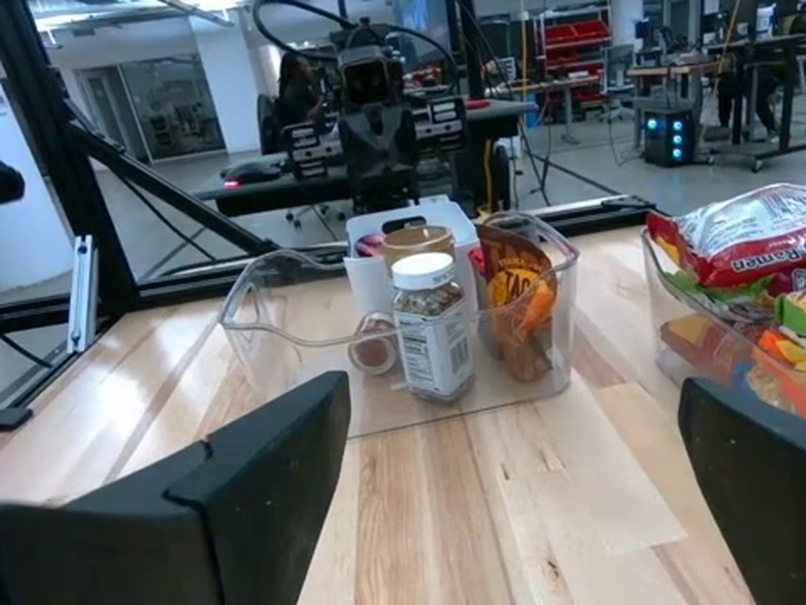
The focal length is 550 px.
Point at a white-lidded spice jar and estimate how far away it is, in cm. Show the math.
Pixel: (427, 299)
Endpoints: (421, 255), (442, 401)
Span in pixels = sqrt((442 - 421)^2 + (401 - 255)^2) = 148 px
Real span: about 10.9 cm
Depth = focal length * real span / span in pixels = 550 * 10.9 / 148 = 40.5 cm
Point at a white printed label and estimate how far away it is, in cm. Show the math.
Pixel: (435, 345)
Endpoints: (401, 358), (469, 346)
Span in pixels = sqrt((469 - 401)^2 + (358 - 346)^2) = 69 px
Real span: about 5.0 cm
Depth = focal length * real span / span in pixels = 550 * 5.0 / 69 = 39.9 cm
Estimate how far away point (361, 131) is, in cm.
51.2
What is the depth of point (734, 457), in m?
0.088
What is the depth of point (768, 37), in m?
4.259
